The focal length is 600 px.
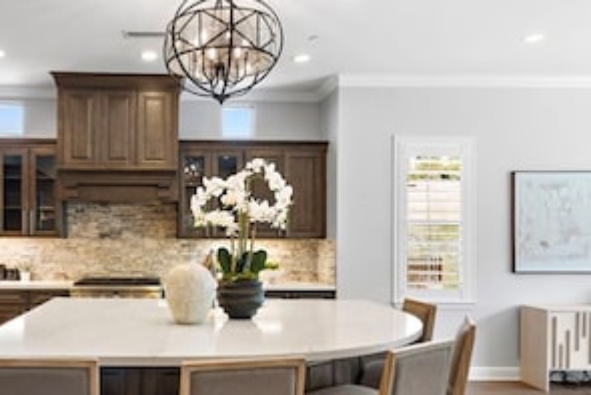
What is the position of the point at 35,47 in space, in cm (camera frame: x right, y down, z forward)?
(-217, -126, 476)

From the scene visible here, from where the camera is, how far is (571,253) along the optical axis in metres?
6.36

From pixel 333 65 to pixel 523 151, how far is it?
2.09 meters

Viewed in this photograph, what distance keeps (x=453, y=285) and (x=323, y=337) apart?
3.92m

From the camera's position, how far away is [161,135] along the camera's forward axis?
18.5ft

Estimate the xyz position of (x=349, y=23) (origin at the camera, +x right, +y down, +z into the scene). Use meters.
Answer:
(0.35, -1.26, 4.66)

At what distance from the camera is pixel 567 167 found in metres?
6.47

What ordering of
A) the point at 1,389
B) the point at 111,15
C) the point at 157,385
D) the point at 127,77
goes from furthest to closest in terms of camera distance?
the point at 127,77, the point at 111,15, the point at 157,385, the point at 1,389

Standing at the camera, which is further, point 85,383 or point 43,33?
point 43,33

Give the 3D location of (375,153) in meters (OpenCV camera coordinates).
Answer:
(0.72, -0.41, 6.11)

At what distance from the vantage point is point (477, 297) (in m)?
6.20

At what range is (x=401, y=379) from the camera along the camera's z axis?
2228 millimetres

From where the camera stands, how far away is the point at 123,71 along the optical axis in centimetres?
553

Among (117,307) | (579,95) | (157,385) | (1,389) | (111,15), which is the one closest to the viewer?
(1,389)

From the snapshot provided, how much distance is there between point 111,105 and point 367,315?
11.4 ft

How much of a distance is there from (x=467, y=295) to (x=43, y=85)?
4767 mm

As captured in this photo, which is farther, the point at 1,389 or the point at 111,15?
the point at 111,15

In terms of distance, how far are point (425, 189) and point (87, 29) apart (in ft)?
11.5

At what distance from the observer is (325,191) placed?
21.0 ft

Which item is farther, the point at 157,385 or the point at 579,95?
the point at 579,95

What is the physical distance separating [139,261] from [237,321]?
3499 mm

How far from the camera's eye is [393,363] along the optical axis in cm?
217

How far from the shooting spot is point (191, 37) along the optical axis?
3.23m
